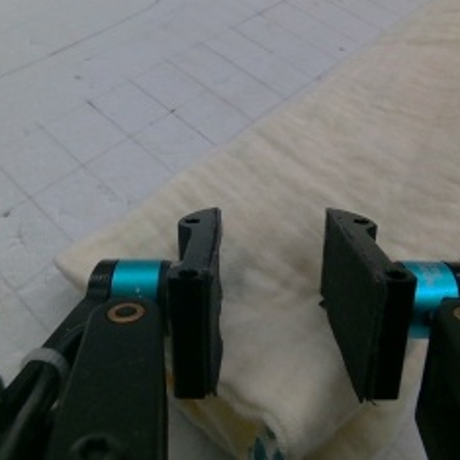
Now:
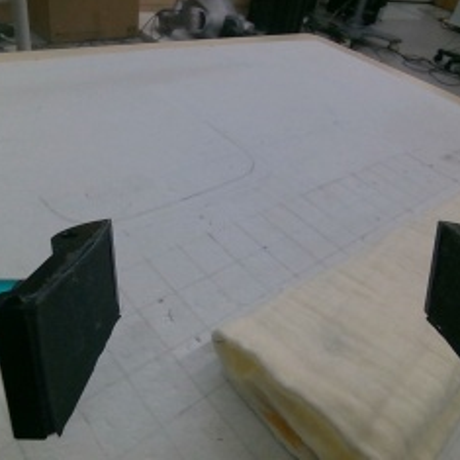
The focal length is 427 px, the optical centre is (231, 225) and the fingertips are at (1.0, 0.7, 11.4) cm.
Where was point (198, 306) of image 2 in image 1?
[65, 214]
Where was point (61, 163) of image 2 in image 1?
out of view
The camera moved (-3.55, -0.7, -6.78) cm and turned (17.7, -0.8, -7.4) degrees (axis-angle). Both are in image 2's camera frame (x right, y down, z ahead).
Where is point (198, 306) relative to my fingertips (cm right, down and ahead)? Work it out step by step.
Same point in image 1: (65, 214)
Lens distortion: small
With the camera's turn undone = (65, 214) rotated by (-17.7, 0.8, 7.4) degrees = (61, 326)
Parallax in x = 61 - 198 = -137 px
Pixels from centre = 61 - 231 = -170 px
Depth = (focal length · move right - pixels from centre · move ahead) / parallax = (427 · (-3.55) - (-170) · (-6.78)) / (-137) = (-1515.85 - 1152.6) / (-137) = -2668.45 / (-137) = 19.5 cm
Right of the camera = (x - centre x) · depth / focal length = (198 - 231) · 19.5 / 427 = -1.5 cm
Down from the camera = (y - centre y) · depth / focal length = (306 - 225) · 19.5 / 427 = 3.7 cm
Offset = (right, down, depth) - fingertips = (-1.5, 3.7, 19.5) - (1.0, 0.7, 11.4) = (-2.5, 3.0, 8.1) cm
Between the fingers? no
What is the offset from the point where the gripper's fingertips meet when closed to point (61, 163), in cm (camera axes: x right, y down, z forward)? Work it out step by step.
Same point in image 1: out of view, so can't triangulate
Depth ≈ 25.9 cm
Right of the camera = (x - centre x) · depth / focal length = (61 - 231) · 25.9 / 427 = -10.3 cm
Down from the camera = (y - centre y) · depth / focal length = (163 - 225) · 25.9 / 427 = -3.8 cm
Offset = (right, down, depth) - fingertips = (-10.3, -3.8, 25.9) - (1.0, 0.7, 11.4) = (-11.3, -4.5, 14.5) cm
Between the fingers? no
